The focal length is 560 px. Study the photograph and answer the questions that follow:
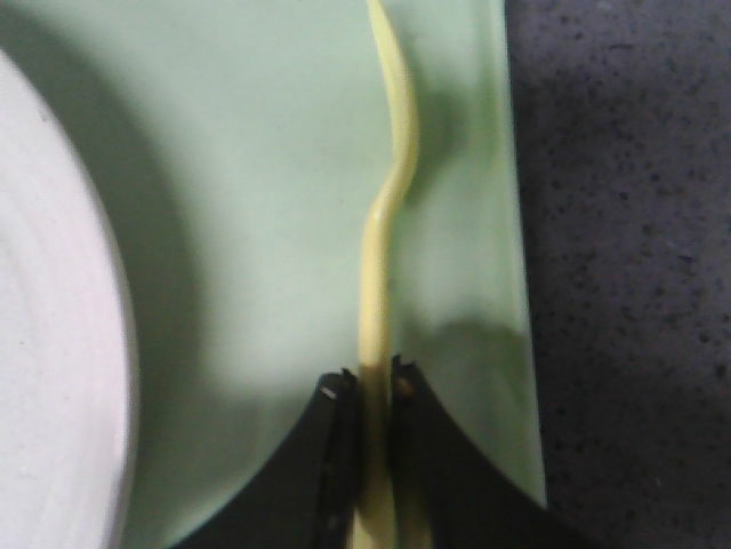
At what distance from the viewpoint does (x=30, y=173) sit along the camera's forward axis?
140 mm

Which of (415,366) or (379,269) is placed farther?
(379,269)

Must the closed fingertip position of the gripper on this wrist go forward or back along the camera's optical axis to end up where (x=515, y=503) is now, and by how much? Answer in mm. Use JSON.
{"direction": "back", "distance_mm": 48}

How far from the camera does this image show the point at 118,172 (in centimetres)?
15.3

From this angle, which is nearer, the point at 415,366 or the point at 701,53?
the point at 415,366

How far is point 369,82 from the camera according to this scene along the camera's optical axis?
14.9cm

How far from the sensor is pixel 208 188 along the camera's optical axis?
0.492 feet

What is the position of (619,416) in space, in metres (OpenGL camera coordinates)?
(0.061, -0.037, -0.135)

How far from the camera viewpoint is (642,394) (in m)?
0.135

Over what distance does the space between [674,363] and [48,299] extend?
0.155m

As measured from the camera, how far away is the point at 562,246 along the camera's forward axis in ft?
0.464

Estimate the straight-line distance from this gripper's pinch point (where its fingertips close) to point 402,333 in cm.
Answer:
2.8

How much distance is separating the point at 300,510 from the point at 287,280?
81 mm

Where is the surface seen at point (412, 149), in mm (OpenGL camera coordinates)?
(13, 28, -139)

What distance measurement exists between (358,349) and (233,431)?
37 millimetres

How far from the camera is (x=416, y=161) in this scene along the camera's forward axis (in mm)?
140

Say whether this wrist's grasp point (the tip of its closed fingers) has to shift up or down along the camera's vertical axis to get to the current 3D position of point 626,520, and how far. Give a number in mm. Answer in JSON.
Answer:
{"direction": "down", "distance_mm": 28}

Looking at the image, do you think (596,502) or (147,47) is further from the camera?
(147,47)

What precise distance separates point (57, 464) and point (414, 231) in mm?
107

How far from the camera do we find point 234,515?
0.068 metres

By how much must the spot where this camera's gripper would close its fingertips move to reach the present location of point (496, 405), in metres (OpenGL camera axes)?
(0.029, -0.003, -0.019)

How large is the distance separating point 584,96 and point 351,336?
86 mm

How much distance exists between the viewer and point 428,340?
0.139 metres

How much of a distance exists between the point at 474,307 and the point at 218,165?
3.01 inches

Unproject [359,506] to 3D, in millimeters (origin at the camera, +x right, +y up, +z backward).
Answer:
(0, -48, -111)
